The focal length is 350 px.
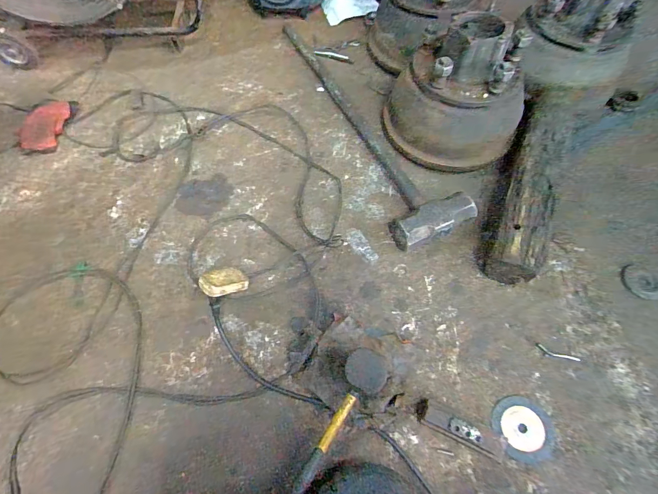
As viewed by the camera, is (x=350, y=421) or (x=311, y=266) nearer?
(x=350, y=421)

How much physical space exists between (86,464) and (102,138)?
2.530ft

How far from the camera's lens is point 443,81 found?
735 millimetres

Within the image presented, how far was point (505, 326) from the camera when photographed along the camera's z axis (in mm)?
704

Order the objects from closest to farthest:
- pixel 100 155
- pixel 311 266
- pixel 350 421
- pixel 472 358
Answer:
pixel 350 421, pixel 472 358, pixel 311 266, pixel 100 155

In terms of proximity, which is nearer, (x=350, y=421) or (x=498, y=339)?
(x=350, y=421)

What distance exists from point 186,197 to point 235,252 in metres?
0.196

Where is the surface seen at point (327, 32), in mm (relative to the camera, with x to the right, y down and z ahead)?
(-6, -692, 1130)

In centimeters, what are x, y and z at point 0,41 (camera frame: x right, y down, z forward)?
(-95.9, -59.9, 102.3)

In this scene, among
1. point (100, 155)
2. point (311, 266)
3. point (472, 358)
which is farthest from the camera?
point (100, 155)

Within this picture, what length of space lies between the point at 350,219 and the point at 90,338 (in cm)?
58.4

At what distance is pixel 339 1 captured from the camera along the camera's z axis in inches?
47.44

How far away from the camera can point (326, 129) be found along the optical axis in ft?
3.078

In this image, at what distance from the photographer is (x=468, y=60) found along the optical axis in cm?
71.0

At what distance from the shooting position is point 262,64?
1.062 m

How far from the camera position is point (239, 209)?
830 millimetres

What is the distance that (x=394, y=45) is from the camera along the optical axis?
974mm

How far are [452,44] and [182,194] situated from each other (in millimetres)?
687

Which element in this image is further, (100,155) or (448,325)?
(100,155)

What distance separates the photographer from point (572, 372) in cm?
66.5

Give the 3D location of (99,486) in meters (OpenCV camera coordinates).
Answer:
(-0.378, 0.394, 0.577)

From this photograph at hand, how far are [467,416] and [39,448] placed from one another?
74.1 cm

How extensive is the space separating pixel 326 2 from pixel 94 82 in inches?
31.23
